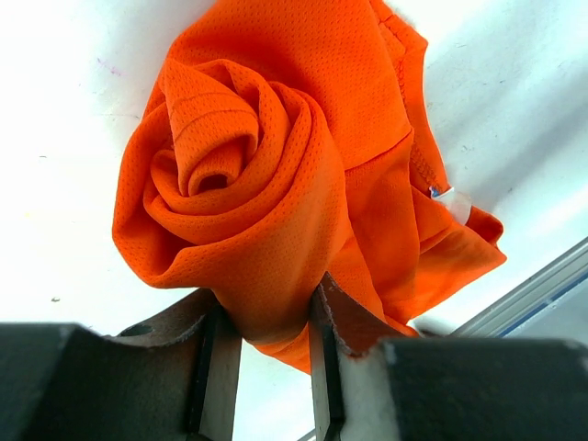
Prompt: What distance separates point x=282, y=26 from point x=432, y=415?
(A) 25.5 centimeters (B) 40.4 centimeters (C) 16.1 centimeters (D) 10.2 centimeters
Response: (D)

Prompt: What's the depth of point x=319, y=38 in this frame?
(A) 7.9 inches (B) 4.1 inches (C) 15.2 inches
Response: (B)

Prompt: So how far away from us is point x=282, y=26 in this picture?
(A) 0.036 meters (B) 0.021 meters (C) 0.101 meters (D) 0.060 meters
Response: (C)

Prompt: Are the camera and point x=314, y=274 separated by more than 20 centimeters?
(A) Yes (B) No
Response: (B)

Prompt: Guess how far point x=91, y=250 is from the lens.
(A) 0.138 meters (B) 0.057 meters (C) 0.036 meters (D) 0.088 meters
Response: (A)

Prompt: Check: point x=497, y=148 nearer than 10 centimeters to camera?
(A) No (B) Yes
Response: (A)

